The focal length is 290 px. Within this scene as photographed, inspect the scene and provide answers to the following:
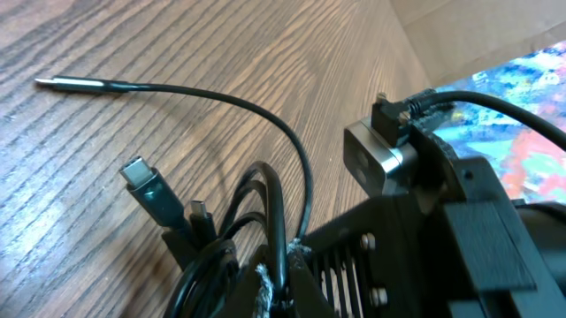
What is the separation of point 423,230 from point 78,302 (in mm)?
160

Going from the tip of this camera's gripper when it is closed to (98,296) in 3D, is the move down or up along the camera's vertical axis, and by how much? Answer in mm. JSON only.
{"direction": "down", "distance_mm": 35}

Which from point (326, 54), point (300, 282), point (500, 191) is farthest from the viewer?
point (326, 54)

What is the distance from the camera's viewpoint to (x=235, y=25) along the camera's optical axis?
274 millimetres

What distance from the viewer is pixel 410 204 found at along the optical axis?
119 mm

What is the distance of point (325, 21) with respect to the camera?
1.396ft

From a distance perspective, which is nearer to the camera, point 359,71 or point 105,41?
point 105,41

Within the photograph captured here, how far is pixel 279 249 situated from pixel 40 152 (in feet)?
0.445

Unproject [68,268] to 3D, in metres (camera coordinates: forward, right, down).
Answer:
(0.138, -0.104, 0.053)

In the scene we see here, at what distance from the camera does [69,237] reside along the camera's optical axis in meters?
0.141

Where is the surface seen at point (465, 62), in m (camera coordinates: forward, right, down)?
(0.792, 0.505, -0.271)

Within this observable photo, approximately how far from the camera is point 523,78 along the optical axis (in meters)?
0.781

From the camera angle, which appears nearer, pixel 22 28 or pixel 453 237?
pixel 453 237

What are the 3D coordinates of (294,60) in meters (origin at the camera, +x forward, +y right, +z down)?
(0.335, 0.013, -0.116)

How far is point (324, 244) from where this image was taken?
0.408ft

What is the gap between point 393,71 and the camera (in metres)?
0.613

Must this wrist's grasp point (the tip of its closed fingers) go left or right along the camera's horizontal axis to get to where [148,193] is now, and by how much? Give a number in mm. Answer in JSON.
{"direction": "left", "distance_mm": 56}

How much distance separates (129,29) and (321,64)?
0.246 metres

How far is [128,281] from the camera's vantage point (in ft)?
0.509

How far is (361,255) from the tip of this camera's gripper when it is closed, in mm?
42

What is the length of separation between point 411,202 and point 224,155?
146 millimetres

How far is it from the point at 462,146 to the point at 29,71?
113.9 centimetres

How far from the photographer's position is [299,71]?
13.28 inches

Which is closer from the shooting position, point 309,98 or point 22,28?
point 22,28

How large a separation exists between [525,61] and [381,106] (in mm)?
871

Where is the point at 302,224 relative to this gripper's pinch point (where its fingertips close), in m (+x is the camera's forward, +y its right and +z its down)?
(0.174, 0.018, 0.027)

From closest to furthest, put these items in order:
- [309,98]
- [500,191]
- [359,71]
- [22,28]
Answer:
[500,191]
[22,28]
[309,98]
[359,71]
